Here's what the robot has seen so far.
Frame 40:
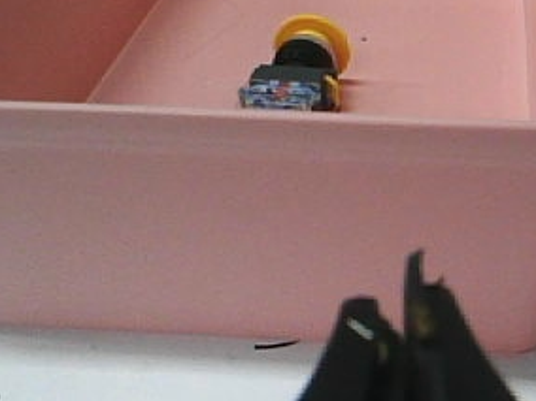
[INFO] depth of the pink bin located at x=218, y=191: 28.7cm
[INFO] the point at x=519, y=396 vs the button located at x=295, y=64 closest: The point at x=519, y=396
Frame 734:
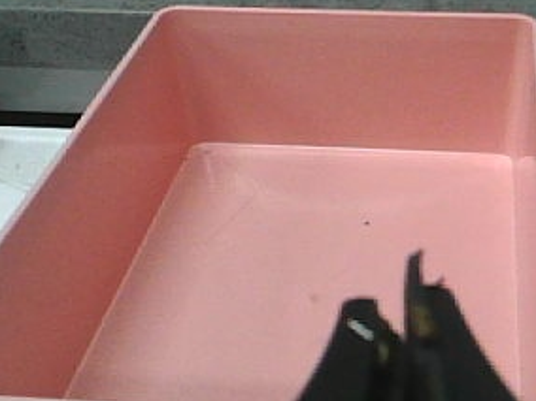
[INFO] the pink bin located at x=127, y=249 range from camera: 53.9cm
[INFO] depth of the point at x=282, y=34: 57.8cm
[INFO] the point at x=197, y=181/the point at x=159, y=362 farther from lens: The point at x=197, y=181
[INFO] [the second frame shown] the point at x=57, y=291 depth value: 46.0cm
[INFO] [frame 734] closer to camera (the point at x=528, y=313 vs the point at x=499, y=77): The point at x=528, y=313
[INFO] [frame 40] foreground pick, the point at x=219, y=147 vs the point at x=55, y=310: The point at x=219, y=147
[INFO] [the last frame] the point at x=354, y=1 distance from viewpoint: 60.3cm
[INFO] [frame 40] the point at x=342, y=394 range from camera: 8.9cm
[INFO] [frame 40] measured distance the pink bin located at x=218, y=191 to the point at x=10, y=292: 9.6cm
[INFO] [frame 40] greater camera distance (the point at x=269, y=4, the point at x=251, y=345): The point at x=269, y=4
